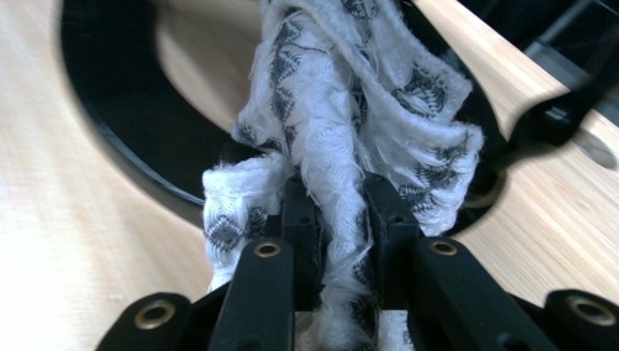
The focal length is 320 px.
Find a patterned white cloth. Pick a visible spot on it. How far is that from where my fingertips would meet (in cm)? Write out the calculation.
Where the fingertips would meet: at (334, 193), depth: about 11.2 cm
Patterned white cloth: at (351, 110), depth: about 9.6 cm
Forward = object depth - fingertip depth = 9.6 - 11.2 = -1.6 cm
Right of the fingertips: about 0.4 cm
Down from the fingertips: about -2.6 cm
Total distance = sqrt(forward^2 + right^2 + down^2) = sqrt((-1.6)^2 + 0.4^2 + (-2.6)^2) = 3.1 cm
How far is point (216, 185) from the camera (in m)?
0.090
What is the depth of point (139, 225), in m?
0.114
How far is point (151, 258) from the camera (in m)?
0.110
